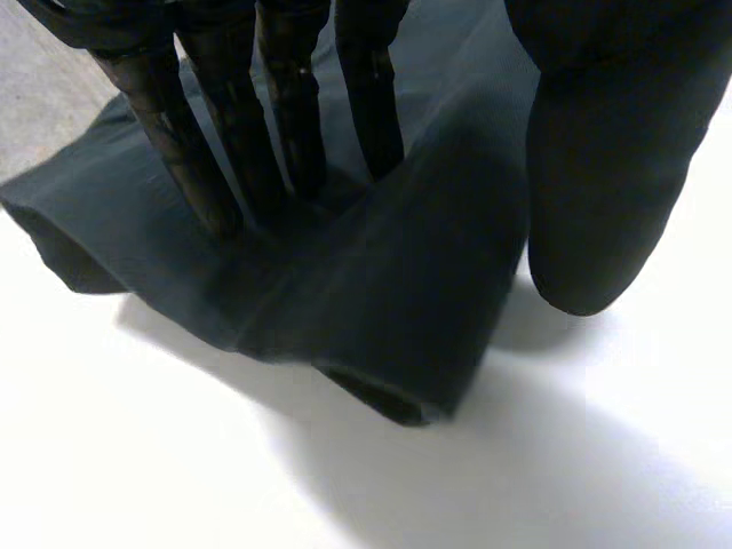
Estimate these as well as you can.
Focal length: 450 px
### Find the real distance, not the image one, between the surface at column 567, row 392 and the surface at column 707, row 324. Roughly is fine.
7 centimetres.

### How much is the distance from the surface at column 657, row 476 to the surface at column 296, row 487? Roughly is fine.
15 centimetres.

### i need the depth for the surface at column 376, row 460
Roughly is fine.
20 centimetres.

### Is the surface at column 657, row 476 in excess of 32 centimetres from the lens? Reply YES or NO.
NO.

